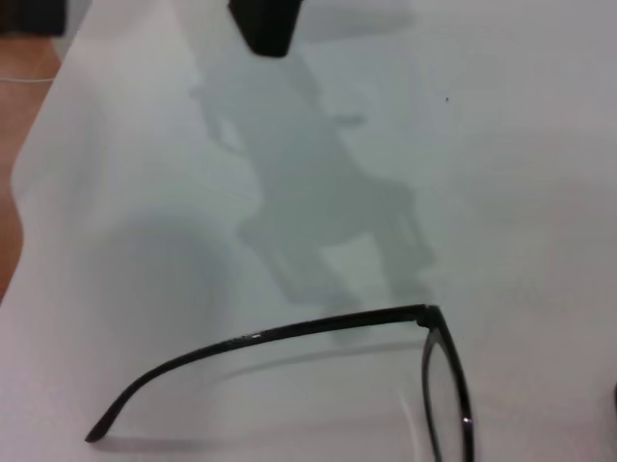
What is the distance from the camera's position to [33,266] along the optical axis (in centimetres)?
27.3

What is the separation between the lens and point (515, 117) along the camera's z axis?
328 millimetres

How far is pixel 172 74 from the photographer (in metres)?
0.35

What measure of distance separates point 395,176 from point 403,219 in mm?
28

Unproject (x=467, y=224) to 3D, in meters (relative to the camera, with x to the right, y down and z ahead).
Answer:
(0.074, -0.004, 0.287)

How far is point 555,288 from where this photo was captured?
0.888ft

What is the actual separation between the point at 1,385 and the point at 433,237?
7.90 inches

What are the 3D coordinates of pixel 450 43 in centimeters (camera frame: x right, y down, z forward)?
(8.4, -11.8, 36.6)

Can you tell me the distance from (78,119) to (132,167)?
0.05 m

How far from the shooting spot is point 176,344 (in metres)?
0.25

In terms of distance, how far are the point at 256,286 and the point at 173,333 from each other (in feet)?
0.14

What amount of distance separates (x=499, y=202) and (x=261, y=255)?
0.12 m

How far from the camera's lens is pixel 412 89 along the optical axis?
341 millimetres

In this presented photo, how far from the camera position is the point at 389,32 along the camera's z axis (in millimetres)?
372

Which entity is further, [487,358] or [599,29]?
[599,29]

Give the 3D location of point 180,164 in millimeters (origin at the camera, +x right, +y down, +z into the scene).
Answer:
(-71, -36, 308)

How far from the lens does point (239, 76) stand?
0.34m

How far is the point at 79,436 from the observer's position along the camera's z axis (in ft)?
0.77

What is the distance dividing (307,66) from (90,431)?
229 mm
